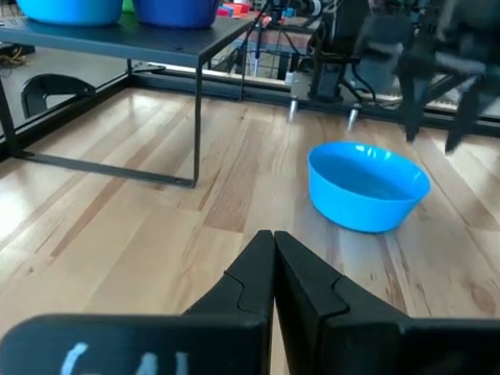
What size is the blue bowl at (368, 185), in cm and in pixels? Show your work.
Physical size ≈ 10.0 cm
Edge pixels: (308, 169), (415, 205)
Size in the image = sqrt((415 - 308)^2 + (205 - 169)^2) = 113 px
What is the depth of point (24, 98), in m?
0.489
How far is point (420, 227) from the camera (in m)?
0.342
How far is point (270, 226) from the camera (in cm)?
31.9
